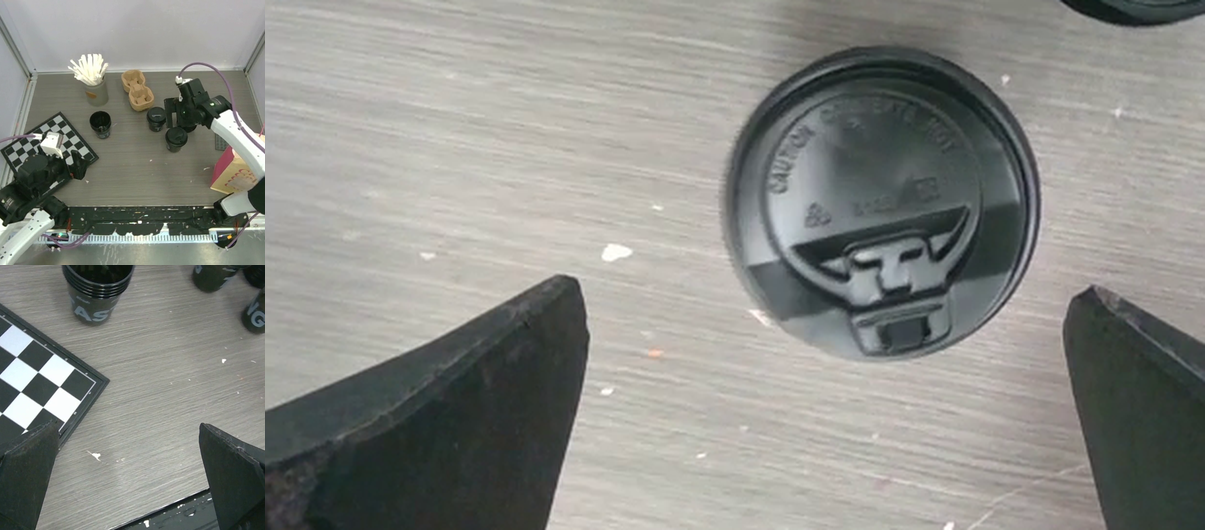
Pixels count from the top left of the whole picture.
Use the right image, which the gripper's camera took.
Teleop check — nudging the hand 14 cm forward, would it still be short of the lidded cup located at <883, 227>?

Nope.

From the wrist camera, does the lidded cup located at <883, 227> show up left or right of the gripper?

right

